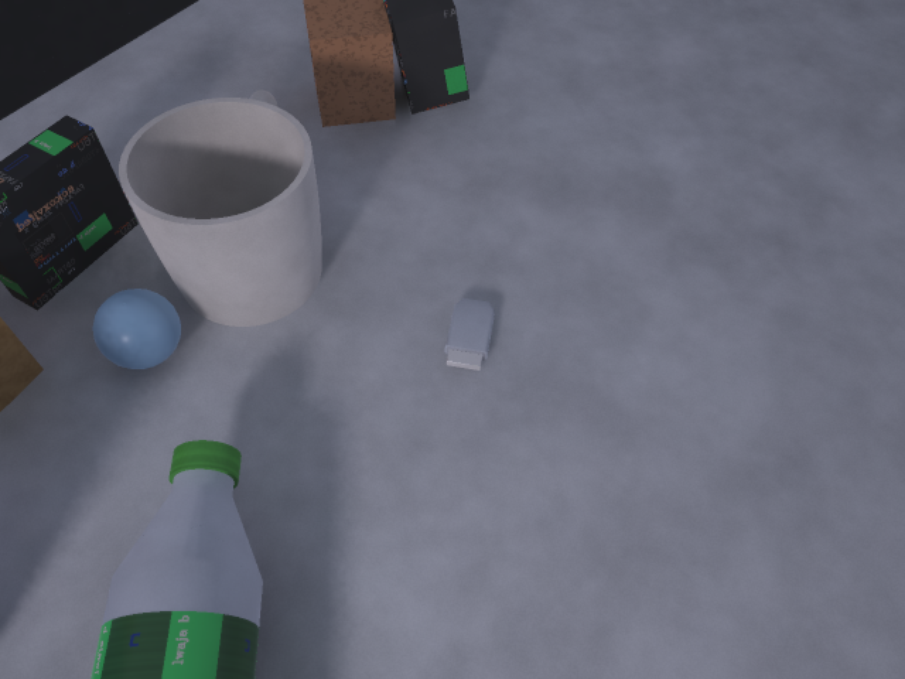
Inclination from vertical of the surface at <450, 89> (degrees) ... 0
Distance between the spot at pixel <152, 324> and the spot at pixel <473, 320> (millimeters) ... 170
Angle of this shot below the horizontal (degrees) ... 55
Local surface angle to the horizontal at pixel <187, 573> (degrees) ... 15
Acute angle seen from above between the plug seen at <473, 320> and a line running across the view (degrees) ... 80
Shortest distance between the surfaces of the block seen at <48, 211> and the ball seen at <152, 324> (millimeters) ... 54
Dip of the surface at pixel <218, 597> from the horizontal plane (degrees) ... 40
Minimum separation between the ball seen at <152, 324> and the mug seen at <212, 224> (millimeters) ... 10
